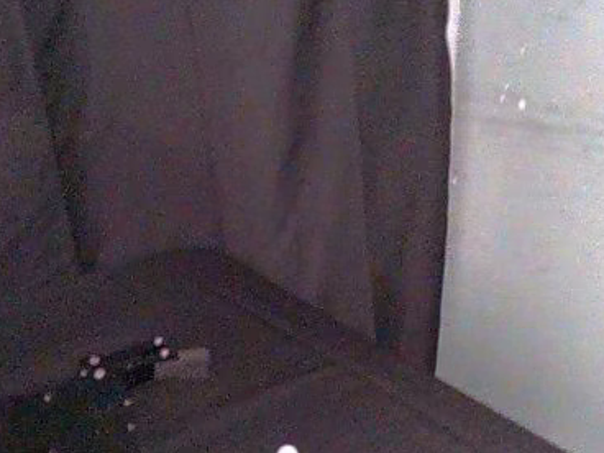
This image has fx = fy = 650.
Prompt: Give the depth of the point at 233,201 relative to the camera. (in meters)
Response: 0.865 m

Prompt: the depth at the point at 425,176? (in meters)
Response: 0.862 m

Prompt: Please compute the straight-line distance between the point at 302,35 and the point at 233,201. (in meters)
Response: 0.229 m

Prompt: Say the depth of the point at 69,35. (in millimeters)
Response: 693 mm

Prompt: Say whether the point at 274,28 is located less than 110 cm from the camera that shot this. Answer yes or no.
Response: yes

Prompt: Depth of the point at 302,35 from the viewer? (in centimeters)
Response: 80.2 cm

